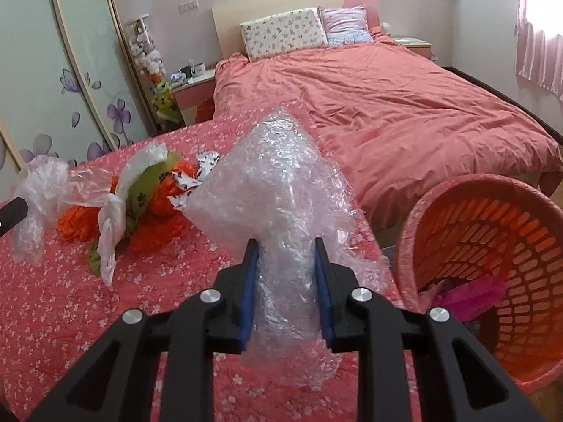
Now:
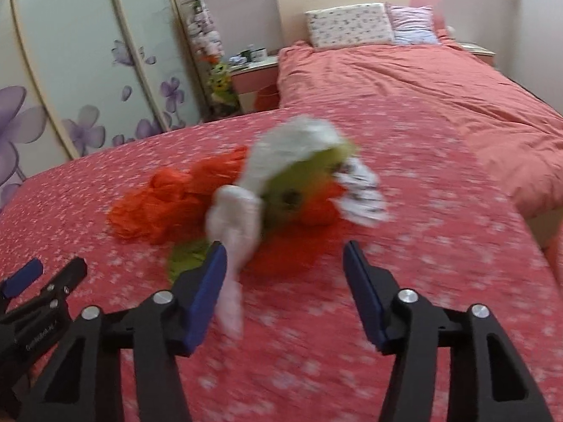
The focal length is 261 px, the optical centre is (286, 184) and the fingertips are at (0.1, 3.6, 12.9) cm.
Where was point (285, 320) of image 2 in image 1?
[145, 280]
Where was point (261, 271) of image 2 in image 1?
[134, 249]
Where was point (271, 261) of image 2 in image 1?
[139, 241]
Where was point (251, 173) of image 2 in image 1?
[119, 184]
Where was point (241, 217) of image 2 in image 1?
[113, 212]
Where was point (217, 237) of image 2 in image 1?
[101, 228]
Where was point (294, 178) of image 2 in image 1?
[142, 185]
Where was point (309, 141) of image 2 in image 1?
[149, 160]
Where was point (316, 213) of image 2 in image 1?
[159, 207]
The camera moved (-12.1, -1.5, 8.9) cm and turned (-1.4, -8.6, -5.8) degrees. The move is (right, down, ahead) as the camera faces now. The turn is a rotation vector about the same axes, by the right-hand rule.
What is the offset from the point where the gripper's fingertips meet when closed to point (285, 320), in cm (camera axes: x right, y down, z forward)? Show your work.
Match in image 1: (145, 280)
Lens distortion: too large to triangulate
Depth by eye ≈ 16.8 cm
Right of the camera ≈ 0.0 cm
Down from the camera ≈ 9.8 cm
From the fingertips = (right, down, depth) − fingertips = (0.0, 9.8, 16.8) − (0.1, 3.6, 12.9) = (-0.1, 6.2, 3.9) cm
Between the fingers? no
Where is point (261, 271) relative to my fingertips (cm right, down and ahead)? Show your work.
Match in image 1: (134, 249)
Lens distortion: too large to triangulate
Depth by eye ≈ 19.7 cm
Right of the camera ≈ -2.0 cm
Down from the camera ≈ 6.9 cm
From the fingertips = (right, down, depth) − fingertips = (-2.0, 6.9, 19.7) − (0.1, 3.6, 12.9) = (-2.1, 3.3, 6.8) cm
Between the fingers? no
